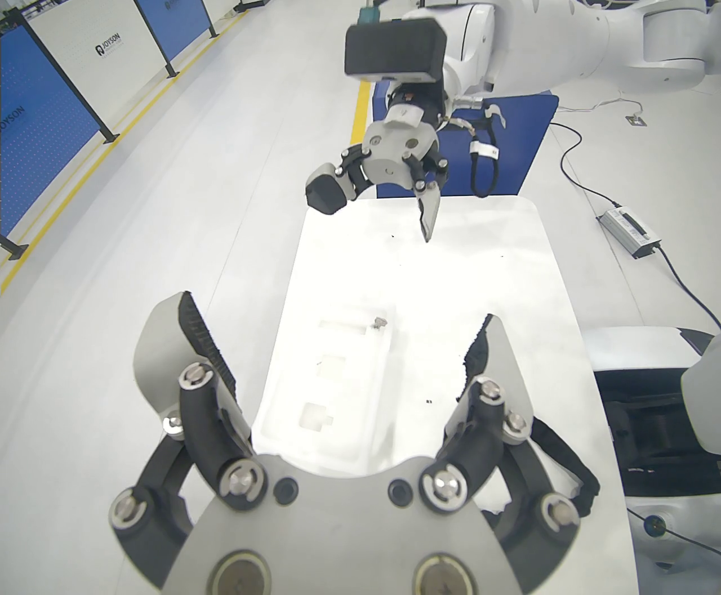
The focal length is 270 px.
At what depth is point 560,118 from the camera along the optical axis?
1818 millimetres

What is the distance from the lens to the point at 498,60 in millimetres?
293

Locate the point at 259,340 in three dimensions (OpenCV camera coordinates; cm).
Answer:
(-39.6, 17.7, 124.8)

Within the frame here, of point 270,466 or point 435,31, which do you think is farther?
point 435,31

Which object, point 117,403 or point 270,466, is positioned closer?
point 270,466

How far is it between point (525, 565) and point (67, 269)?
252.6cm

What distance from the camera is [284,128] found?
7.080ft

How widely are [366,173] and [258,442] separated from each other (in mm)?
427

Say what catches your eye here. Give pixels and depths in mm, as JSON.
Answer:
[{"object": "power adapter", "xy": [627, 230], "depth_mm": 1208}]

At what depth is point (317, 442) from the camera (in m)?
0.43

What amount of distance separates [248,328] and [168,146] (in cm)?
212.0

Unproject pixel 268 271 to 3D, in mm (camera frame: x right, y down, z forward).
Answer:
(-408, -160, 1441)

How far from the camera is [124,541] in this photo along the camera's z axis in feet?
0.17

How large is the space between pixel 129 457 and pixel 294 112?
2608mm

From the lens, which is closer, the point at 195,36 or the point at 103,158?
the point at 103,158

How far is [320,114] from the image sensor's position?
7.201ft

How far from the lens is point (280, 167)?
1.89 meters

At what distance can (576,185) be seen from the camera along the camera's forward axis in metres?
1.49
